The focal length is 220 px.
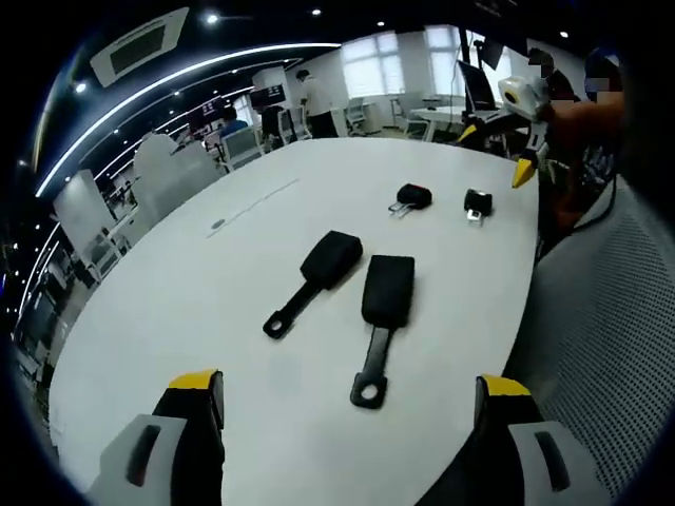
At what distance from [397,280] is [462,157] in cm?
54.8

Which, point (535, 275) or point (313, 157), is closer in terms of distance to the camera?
point (535, 275)

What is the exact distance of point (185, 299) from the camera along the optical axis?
287mm

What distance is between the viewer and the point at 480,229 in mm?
295

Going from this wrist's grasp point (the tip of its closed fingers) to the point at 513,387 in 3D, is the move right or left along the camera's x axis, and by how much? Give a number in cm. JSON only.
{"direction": "right", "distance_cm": 7.5}

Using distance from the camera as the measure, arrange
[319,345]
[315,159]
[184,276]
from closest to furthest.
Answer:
[319,345] → [184,276] → [315,159]

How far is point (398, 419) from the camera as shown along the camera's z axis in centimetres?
14.7

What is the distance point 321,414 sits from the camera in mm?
159

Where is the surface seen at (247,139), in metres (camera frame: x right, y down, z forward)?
(-0.970, -1.252, 1.757)

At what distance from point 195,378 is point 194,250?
41.2 cm

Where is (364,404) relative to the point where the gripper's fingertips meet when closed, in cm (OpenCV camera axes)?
(1.1, 5.4, 4.3)

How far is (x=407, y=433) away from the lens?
0.446 ft

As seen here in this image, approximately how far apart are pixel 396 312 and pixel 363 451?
0.419 feet

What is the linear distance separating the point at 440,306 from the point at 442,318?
1.6cm

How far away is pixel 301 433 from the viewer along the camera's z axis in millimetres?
147

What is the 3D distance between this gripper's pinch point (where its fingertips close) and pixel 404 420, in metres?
0.083

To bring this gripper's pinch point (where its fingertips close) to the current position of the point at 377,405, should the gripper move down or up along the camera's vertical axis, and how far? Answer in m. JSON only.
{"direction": "down", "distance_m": 0.055}

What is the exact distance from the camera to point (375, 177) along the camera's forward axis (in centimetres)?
47.5

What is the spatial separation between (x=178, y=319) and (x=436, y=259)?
376mm

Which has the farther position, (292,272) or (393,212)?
(393,212)

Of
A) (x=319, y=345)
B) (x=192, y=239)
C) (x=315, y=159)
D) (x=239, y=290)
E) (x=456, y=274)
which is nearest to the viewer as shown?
(x=319, y=345)

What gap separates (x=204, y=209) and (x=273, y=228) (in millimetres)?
367

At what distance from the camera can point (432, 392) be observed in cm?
15.7

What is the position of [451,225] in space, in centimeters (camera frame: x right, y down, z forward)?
(16.2, -6.6, 31.1)

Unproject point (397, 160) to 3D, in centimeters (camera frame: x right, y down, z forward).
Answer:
(13.8, -29.3, 54.8)

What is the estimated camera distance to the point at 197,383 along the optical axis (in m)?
0.076
